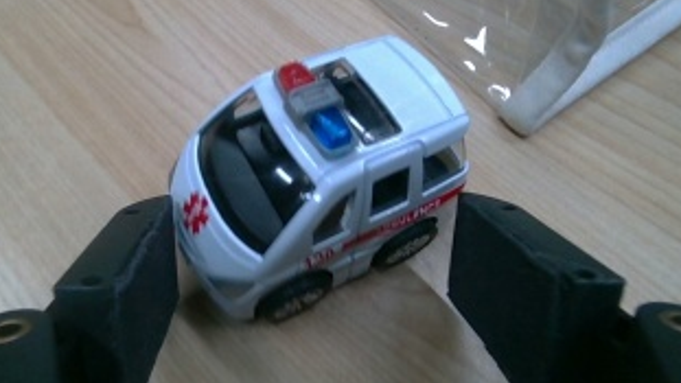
check: width of the small white toy ambulance < 100 mm? Reply YES or NO. -> YES
Can you tell how far the small white toy ambulance is from the camera in millimeters? Number only. -> 85
